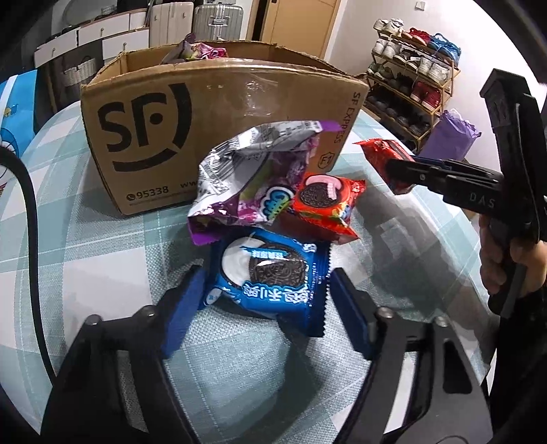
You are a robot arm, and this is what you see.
Kindly provide the distance between pixel (275, 96) and pixel (381, 379). (in centimeters) Round it. Use a full sentence.
=> The distance from pixel (275, 96) to pixel (381, 379) is 17 centimetres.
depth of pixel (159, 273)
(in centimeters) Round it. Use a full sentence.
=> Pixel (159, 273) sits 16 centimetres from the camera.
depth check: pixel (202, 121) vs pixel (135, 257), which is farther
Use a full sentence.
=> Of pixel (202, 121) and pixel (135, 257), the more remote from the camera is pixel (135, 257).
